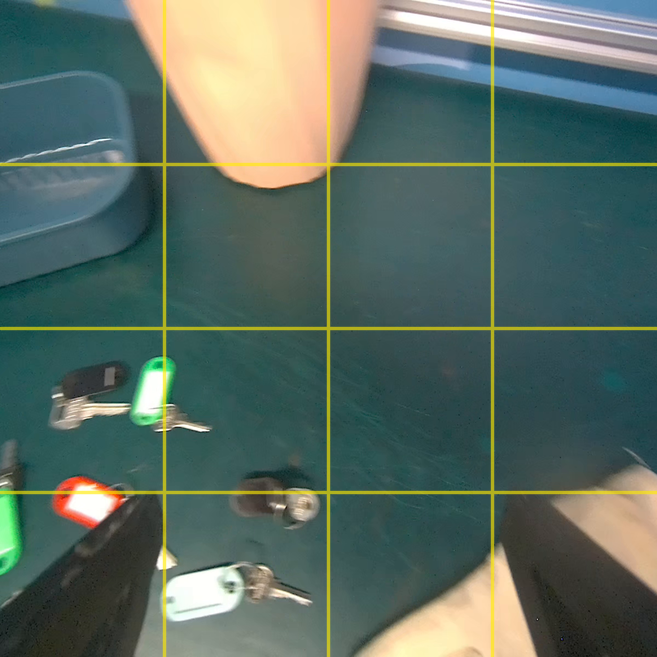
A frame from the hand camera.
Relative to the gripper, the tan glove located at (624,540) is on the right.
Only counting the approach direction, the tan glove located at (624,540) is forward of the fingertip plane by 96 mm.
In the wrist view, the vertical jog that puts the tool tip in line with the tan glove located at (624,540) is 144 mm down.
